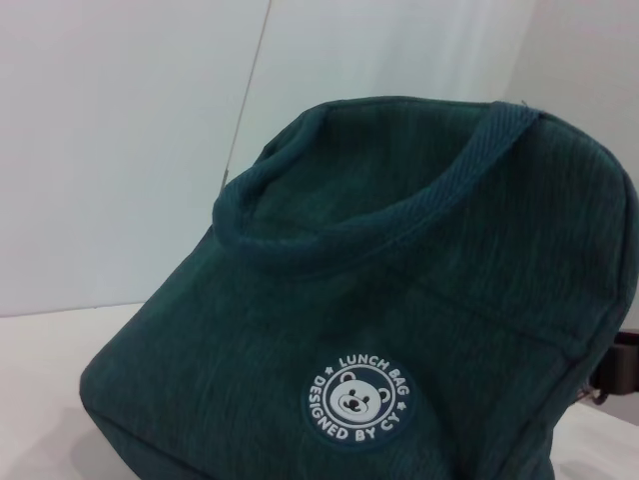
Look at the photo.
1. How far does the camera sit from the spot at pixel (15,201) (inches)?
17.0 inches
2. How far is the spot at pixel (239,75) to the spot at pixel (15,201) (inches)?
9.7 inches
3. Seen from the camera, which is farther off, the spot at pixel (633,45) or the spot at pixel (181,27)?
the spot at pixel (633,45)
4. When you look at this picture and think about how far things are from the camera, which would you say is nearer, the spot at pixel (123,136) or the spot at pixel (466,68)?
the spot at pixel (123,136)
